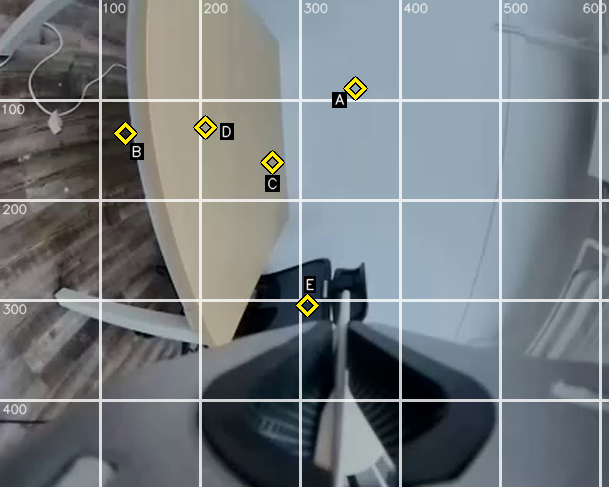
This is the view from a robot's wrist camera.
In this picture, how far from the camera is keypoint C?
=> about 106.9 centimetres
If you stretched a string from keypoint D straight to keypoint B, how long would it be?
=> about 93.0 centimetres
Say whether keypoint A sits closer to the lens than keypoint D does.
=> nope
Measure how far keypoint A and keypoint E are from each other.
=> about 117.6 centimetres
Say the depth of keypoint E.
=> about 114.1 centimetres
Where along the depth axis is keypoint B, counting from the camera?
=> about 101.9 centimetres
